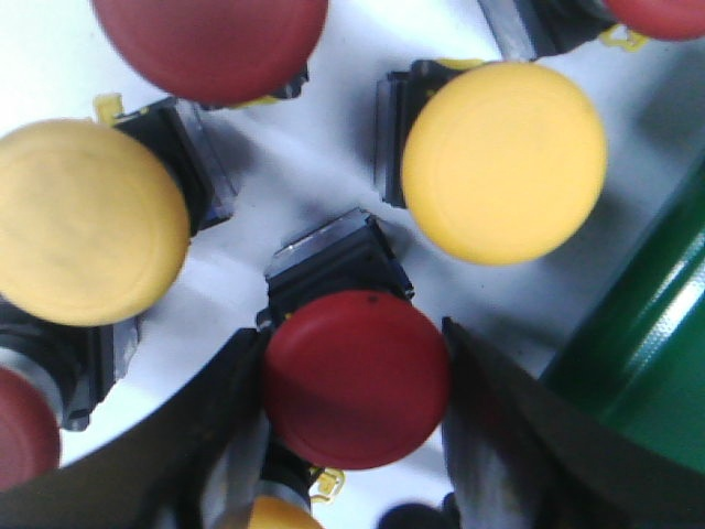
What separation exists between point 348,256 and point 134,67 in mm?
74

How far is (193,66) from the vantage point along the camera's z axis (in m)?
0.089

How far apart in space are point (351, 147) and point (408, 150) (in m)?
0.072

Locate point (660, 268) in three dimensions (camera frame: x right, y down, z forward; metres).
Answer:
(0.068, 0.006, 0.121)

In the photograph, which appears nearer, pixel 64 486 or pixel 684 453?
pixel 64 486

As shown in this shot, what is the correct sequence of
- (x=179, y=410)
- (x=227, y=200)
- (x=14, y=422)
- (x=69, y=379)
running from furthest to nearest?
(x=227, y=200)
(x=69, y=379)
(x=14, y=422)
(x=179, y=410)

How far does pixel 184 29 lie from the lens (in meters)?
0.087

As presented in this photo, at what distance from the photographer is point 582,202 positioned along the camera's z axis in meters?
0.102

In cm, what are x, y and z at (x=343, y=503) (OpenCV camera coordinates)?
(-0.4, 10.1, 21.0)

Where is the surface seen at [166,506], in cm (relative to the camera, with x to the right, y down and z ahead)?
(-2.1, 3.1, 6.3)

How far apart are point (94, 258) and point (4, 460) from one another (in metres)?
0.047

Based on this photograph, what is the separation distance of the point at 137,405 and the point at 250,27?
0.492ft

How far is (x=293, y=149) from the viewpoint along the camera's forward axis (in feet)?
0.557

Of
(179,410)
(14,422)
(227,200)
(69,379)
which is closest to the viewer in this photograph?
(179,410)

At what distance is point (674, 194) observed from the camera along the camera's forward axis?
127 millimetres

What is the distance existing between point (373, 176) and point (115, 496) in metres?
0.129

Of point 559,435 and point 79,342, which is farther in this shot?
point 79,342

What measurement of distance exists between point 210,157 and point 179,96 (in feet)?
0.222

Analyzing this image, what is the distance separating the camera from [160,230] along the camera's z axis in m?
0.097

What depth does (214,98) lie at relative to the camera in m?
0.092

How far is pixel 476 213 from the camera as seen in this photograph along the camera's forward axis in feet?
0.332

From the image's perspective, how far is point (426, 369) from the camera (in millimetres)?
110

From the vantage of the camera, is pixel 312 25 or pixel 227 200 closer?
pixel 312 25
